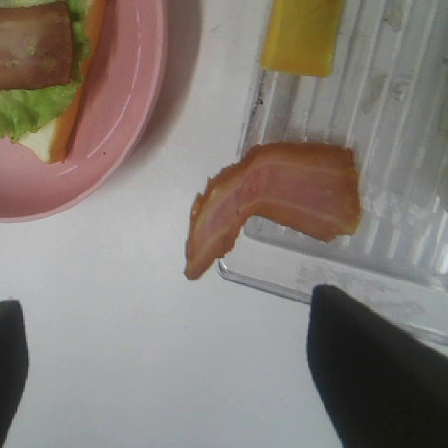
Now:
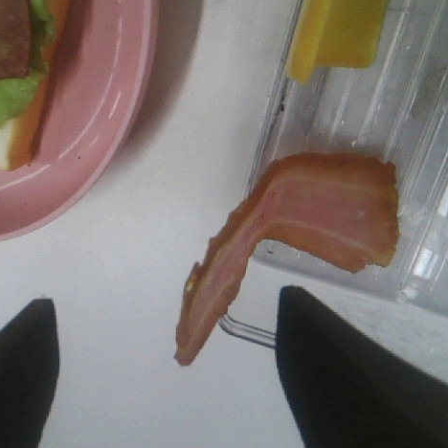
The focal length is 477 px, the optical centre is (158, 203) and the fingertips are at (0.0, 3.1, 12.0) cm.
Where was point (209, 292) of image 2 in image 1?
[209, 226]
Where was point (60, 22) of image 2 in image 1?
[94, 44]
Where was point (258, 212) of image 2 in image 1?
[247, 183]
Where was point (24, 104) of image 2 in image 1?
[64, 107]
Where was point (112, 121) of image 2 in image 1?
[131, 122]
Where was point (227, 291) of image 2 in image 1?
[223, 238]
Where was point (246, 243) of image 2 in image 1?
[238, 206]
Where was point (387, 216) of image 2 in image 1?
[350, 193]
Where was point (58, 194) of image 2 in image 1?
[86, 183]
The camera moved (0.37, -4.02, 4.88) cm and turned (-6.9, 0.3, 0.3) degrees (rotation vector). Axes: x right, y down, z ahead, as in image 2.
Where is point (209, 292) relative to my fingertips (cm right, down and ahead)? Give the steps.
In image 1: (209, 226)
Lens distortion: small
Without the rotation = (209, 226) rotated by (6.9, -0.3, -0.3) degrees = (207, 168)
Parallax in y = 168 - 292 = -124 px
Pixels from centre = 168 - 203 = -35 px
Depth = (focal length * move down - pixels from centre * move ahead) / parallax = (477 * (-4.02) - (-35) * 4.88) / (-124) = (-1917.54 - (-170.8)) / (-124) = -1746.74 / (-124) = 14.1 cm
Right of the camera = (x - centre x) * depth / focal length = (209 - 158) * 14.1 / 477 = 1.5 cm
Down from the camera = (y - centre y) * depth / focal length = (292 - 203) * 14.1 / 477 = 2.6 cm
From the fingertips = (right, down, depth) - fingertips = (1.5, 2.6, 14.1) - (0.0, 3.1, 12.0) = (1.5, -0.5, 2.1) cm
Between the fingers? no
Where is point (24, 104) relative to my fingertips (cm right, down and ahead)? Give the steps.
In image 1: (64, 107)
Lens distortion: small
Without the rotation = (64, 107) rotated by (6.9, -0.3, -0.3) degrees = (58, 46)
Parallax in y = 46 - 104 = -58 px
Pixels from centre = 46 - 203 = -157 px
Depth = (focal length * move down - pixels from centre * move ahead) / parallax = (477 * (-4.02) - (-157) * 4.88) / (-58) = (-1917.54 - (-766.16)) / (-58) = -1151.38 / (-58) = 19.9 cm
Right of the camera = (x - centre x) * depth / focal length = (24 - 158) * 19.9 / 477 = -5.6 cm
Down from the camera = (y - centre y) * depth / focal length = (104 - 203) * 19.9 / 477 = -4.1 cm
From the fingertips = (right, down, depth) - fingertips = (-5.6, -4.1, 19.9) - (0.0, 3.1, 12.0) = (-5.6, -7.2, 7.9) cm
Between the fingers? no
